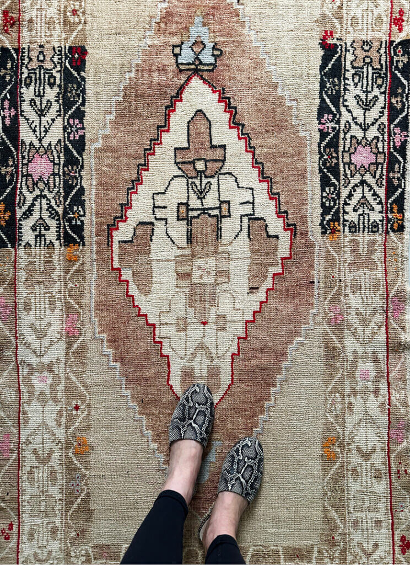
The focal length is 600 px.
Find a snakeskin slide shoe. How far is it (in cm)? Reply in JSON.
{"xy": [241, 472], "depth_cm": 119.4}
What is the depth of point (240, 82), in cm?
125.0
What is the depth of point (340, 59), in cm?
124.6
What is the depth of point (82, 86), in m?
1.25
